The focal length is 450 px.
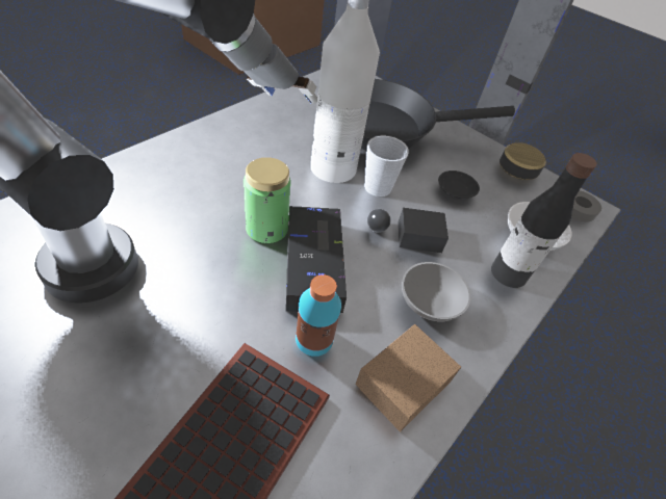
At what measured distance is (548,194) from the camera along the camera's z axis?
60.3 cm

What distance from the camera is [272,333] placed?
0.61 meters

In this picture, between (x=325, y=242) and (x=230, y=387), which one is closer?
(x=230, y=387)

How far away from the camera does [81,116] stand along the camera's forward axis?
7.416ft

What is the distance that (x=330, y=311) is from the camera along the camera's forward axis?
0.53 m

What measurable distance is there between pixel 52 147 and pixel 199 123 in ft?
1.51

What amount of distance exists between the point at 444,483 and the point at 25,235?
1247mm

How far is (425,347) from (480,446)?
1.03 metres

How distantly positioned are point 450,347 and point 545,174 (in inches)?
19.85

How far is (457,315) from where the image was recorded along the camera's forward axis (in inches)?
24.61

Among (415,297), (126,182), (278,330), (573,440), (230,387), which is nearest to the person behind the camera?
(230,387)

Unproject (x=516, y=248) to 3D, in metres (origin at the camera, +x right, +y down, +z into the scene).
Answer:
(0.273, -0.001, 0.664)

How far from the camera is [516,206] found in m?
0.80

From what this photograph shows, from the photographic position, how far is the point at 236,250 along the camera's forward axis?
2.294 ft

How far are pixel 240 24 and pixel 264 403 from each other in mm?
502

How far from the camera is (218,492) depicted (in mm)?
465

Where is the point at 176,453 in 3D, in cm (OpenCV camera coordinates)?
(-16.9, 22.0, 48.2)

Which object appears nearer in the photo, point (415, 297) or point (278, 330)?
point (278, 330)

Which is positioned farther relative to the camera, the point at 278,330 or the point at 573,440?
the point at 573,440

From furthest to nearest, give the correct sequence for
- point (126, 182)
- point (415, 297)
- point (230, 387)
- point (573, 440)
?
point (573, 440)
point (126, 182)
point (415, 297)
point (230, 387)

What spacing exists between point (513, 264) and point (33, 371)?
0.66 m

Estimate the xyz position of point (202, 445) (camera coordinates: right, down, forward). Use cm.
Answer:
(-14.3, 21.5, 49.0)

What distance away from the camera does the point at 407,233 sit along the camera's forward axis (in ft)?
2.35
